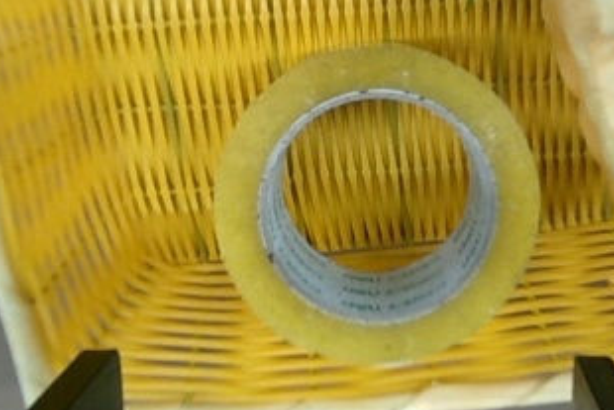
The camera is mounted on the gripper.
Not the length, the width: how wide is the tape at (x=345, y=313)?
4.3 in
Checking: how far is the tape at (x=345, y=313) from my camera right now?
10.5 in
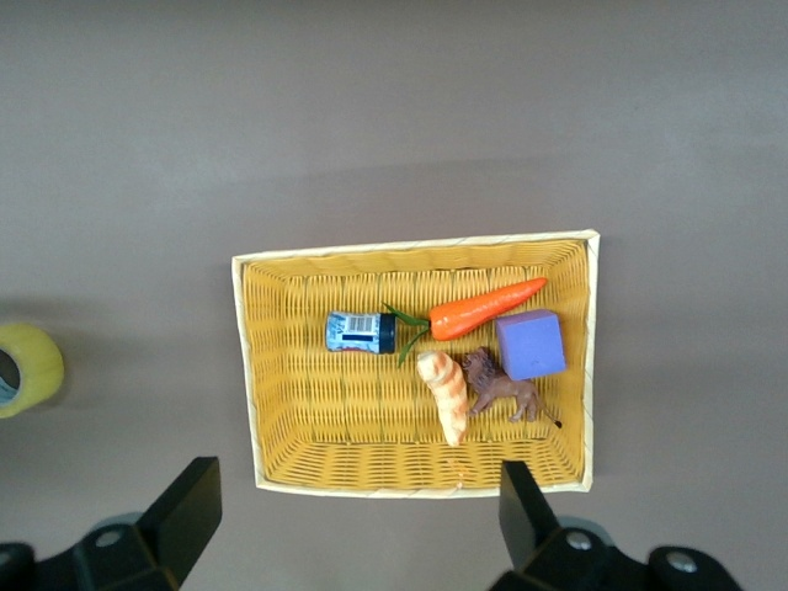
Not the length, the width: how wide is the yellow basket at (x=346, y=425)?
15.0 in
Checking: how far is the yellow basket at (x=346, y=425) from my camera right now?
23.7 in
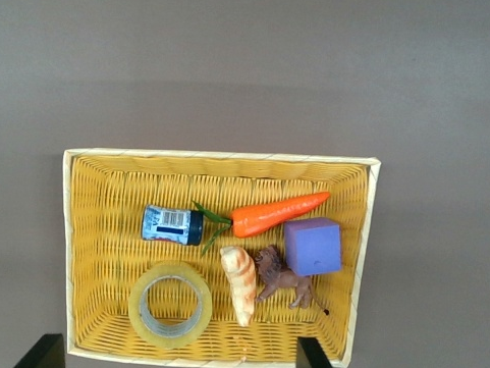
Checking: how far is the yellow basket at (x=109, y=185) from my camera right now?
21.2 in
